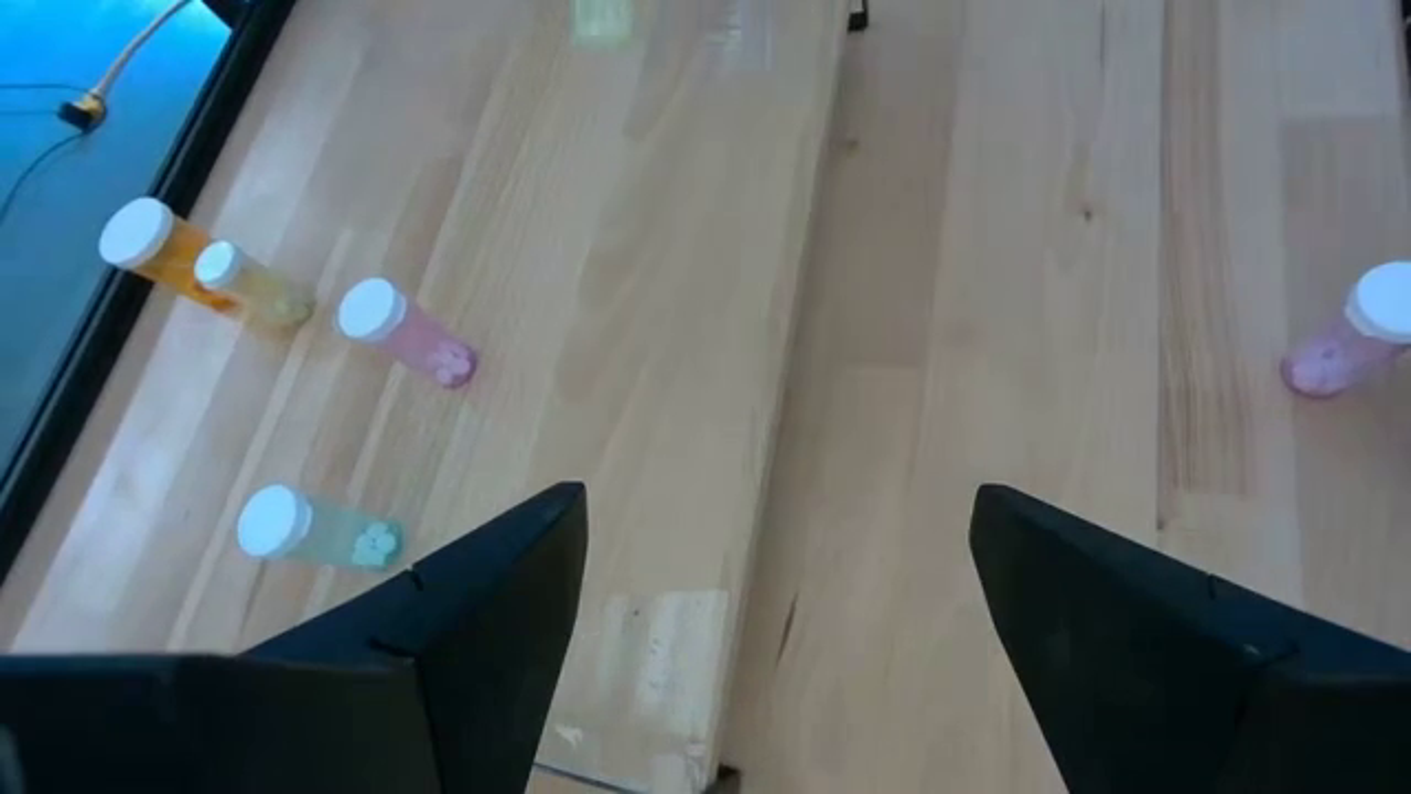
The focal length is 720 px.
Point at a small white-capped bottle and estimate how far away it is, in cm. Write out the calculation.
Location: (300, 528)
Edge pixels: (239, 518), (401, 535)
Span in the image = √((401 − 239)² + (535 − 518)²) = 163 px
True span ≈ 6.5 cm
Depth = focal length × true span ÷ span in the image = 720 × 6.5 ÷ 163 = 28.7 cm
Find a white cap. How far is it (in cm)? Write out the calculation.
Location: (135, 234)
Edge pixels: (107, 261), (163, 205)
Span in the image = √((163 − 107)² + (261 − 205)²) = 79 px
True span ≈ 4.5 cm
Depth = focal length × true span ÷ span in the image = 720 × 4.5 ÷ 79 = 41.0 cm
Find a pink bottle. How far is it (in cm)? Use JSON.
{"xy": [384, 320], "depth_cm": 28.4}
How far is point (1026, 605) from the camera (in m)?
0.091
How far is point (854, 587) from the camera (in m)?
0.300
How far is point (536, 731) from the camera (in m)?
0.089
